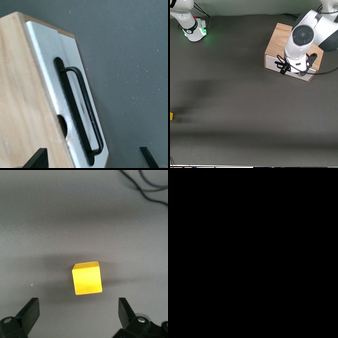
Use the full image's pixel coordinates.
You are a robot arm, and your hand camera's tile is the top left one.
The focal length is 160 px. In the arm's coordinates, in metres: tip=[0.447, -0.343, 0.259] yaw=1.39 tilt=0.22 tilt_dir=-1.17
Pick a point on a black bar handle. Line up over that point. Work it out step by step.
Black bar handle: pixel (89, 106)
Going straight down, the gripper lands at: (118, 100)
Gap right in the image ≈ -0.036 m
Gap up in the image ≈ 0.028 m (measured in the arm's xy plane; from this camera angle, the point appears below the landing spot)
Image right, in the arm's axes = (cos(yaw), sin(yaw)) = (cos(1.39), sin(1.39)) = (0.180, 0.984)
Image up, in the arm's axes = (-sin(yaw), cos(yaw)) = (-0.984, 0.180)
Move = gap right × image right + gap up × image up = -0.036 × (0.180, 0.984) + 0.028 × (-0.984, 0.180) = (-0.034, -0.030) m
New position = tip + move = (0.447, -0.343) + (-0.034, -0.030) = (0.413, -0.373) m
Distance to move = √((-0.034)² + (-0.030)²) = 0.045 m
Already lined up (within 0.02 m)? 0.045 ≥ 0.02, so no
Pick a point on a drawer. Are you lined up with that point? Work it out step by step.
Drawer: pixel (50, 60)
Going straight down, the gripper lands at: (118, 100)
Gap right in the image ≈ -0.090 m
Gap up in the image ≈ 0.103 m
Image right, in the arm's axes = (cos(yaw), sin(yaw)) = (cos(1.39), sin(1.39)) = (0.180, 0.984)
Image up, in the arm's axes = (-sin(yaw), cos(yaw)) = (-0.984, 0.180)
Move = gap right × image right + gap up × image up = -0.090 × (0.180, 0.984) + 0.103 × (-0.984, 0.180) = (-0.118, -0.070) m
New position = tip + move = (0.447, -0.343) + (-0.118, -0.070) = (0.329, -0.413) m
Distance to move = √((-0.118)² + (-0.070)²) = 0.137 m
Lined up (within 0.02 m)? 0.137 ≥ 0.02, so no
